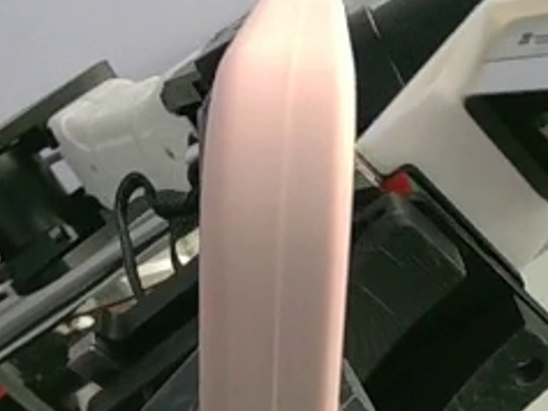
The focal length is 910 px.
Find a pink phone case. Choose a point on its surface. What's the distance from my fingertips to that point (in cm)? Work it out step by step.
Where the fingertips would meet: at (272, 369), depth: about 14.9 cm
Pink phone case: at (262, 393), depth: about 8.1 cm
Forward = object depth - fingertip depth = 8.1 - 14.9 = -6.8 cm
Right of the fingertips: about 0.1 cm
Down from the fingertips: about -0.6 cm
Distance = sqrt(forward^2 + right^2 + down^2) = sqrt((-6.8)^2 + 0.1^2 + (-0.6)^2) = 6.8 cm
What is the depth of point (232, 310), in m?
0.079
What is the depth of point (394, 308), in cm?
18.4
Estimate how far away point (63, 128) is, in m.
0.517
